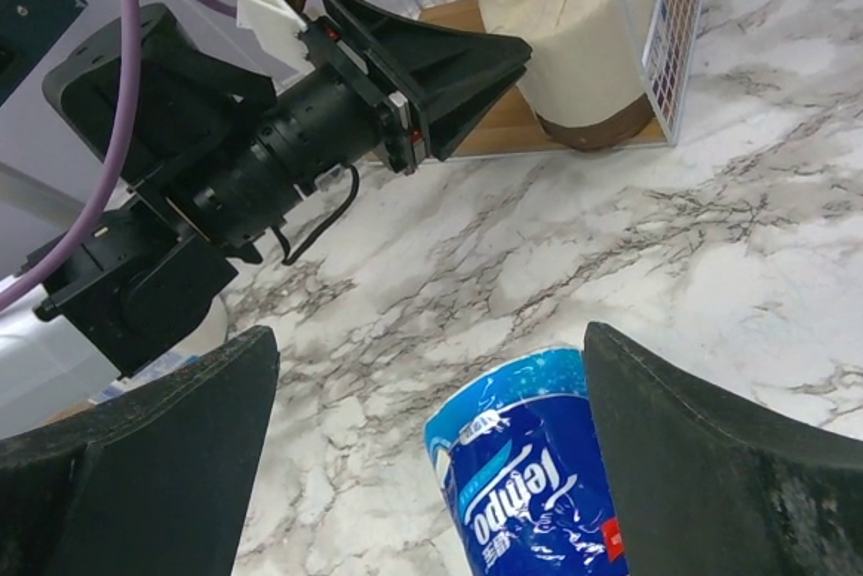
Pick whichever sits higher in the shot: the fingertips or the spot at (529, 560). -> The fingertips are higher in the shot.
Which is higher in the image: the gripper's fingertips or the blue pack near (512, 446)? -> The gripper's fingertips are higher in the image.
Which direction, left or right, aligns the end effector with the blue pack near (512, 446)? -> Hmm, right.
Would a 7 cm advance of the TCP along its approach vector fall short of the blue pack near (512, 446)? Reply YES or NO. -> NO
